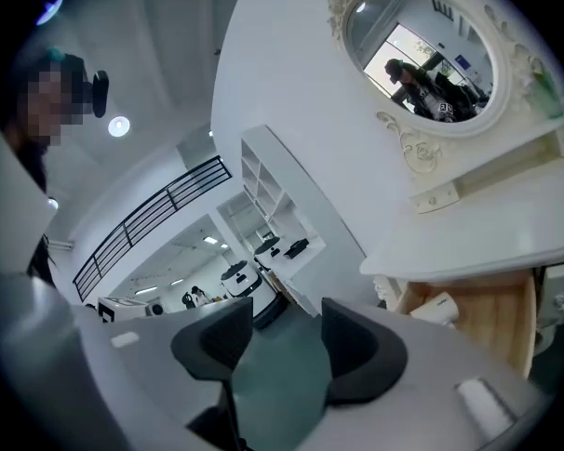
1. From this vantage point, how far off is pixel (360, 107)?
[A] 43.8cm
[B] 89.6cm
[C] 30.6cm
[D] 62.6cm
[A] 43.8cm
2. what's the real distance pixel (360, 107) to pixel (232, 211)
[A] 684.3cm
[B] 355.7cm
[B] 355.7cm
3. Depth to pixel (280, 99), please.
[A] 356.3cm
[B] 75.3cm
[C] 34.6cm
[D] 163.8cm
[B] 75.3cm
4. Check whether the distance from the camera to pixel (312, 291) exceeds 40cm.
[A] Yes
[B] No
[A] Yes
